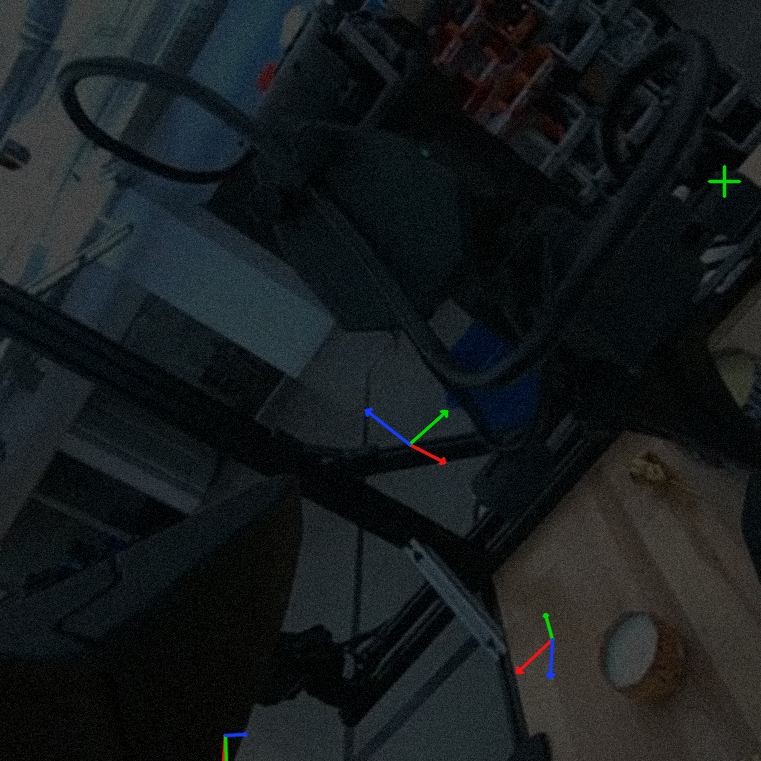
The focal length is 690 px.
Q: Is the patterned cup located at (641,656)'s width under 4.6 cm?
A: no
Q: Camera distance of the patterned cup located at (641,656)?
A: approx. 49.1 cm
